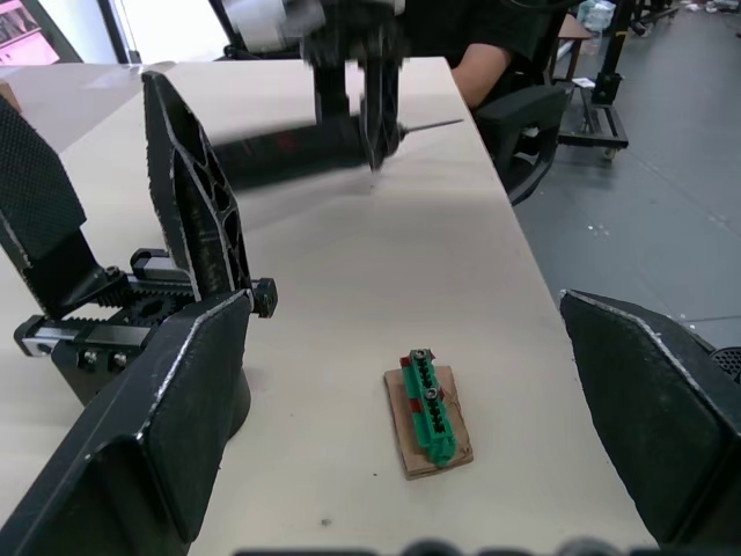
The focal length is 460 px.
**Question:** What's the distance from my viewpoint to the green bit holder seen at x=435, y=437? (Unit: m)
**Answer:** 0.167 m

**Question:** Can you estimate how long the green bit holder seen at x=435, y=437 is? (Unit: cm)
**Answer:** 4.9 cm

